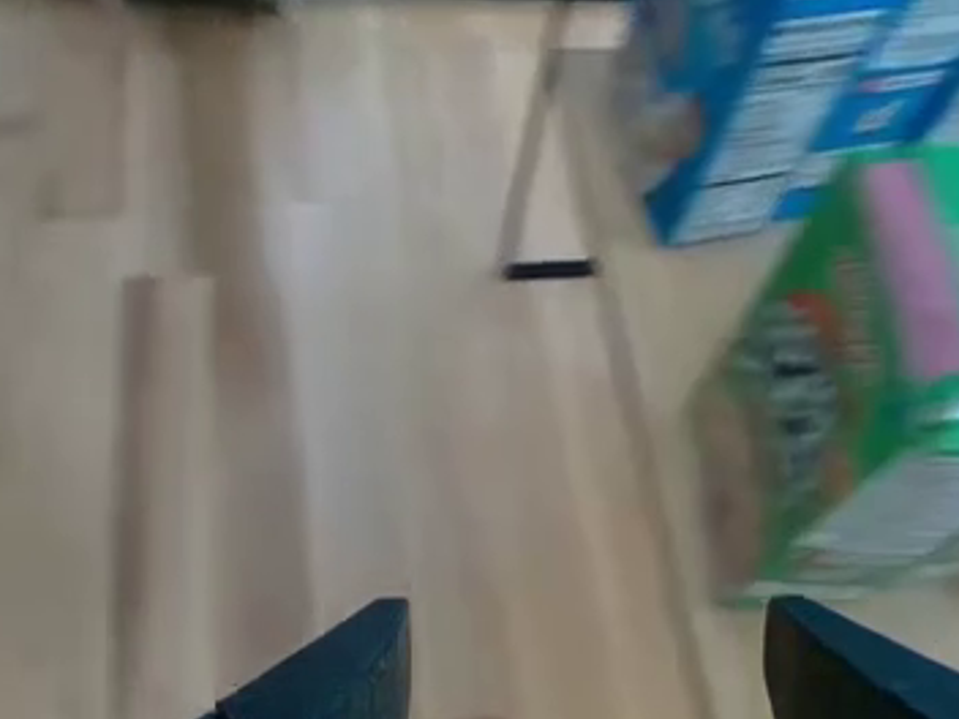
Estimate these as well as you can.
If the gripper were to line up with the green cereal box seen at (x=889, y=401), would it shift left or right? Tell me briefly.
Should be right.
Say the depth of the green cereal box seen at (x=889, y=401). No need to be exact. Tell me briefly.
Looks like 18 cm.
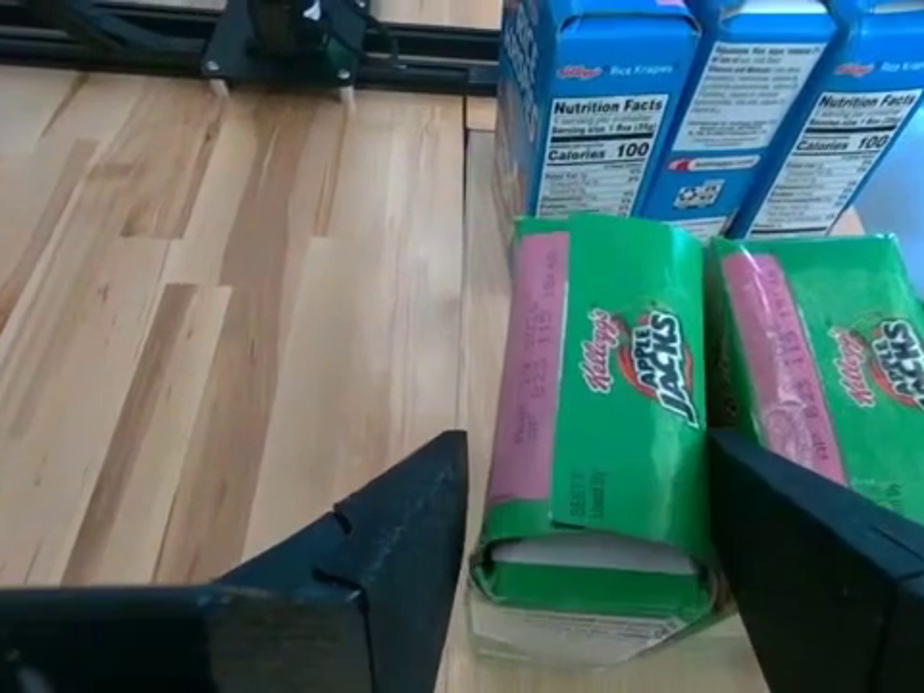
If the gripper were to line up with the green cereal box seen at (x=832, y=382), would it shift left or right? Tell me briefly.
Should be right.
Say the depth of the green cereal box seen at (x=832, y=382). No need to be exact. Tell me briefly.
Looks like 11 cm.
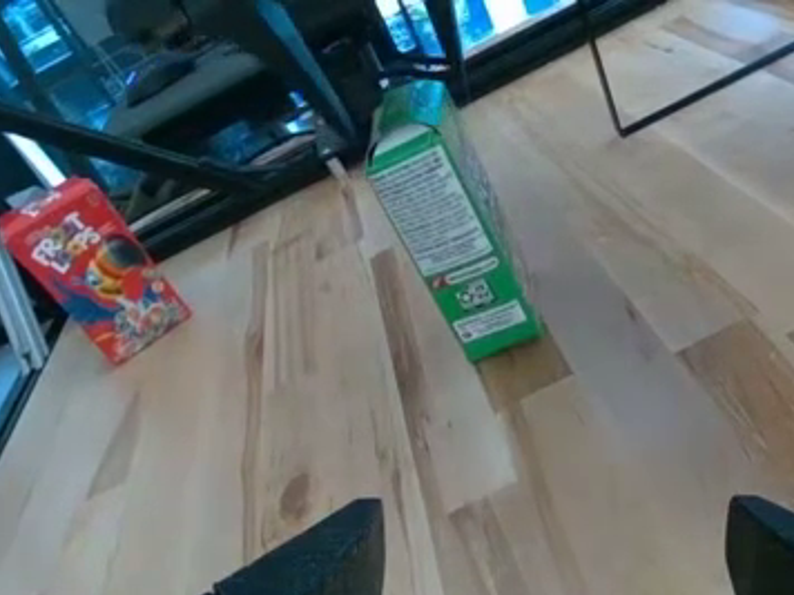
If the gripper were to line up with the green box seen at (x=424, y=168), would it shift left or right? Tell me briefly.
Should be left.
Say the depth of the green box seen at (x=424, y=168). No need to be exact. Tell me briefly.
Looks like 32 cm.
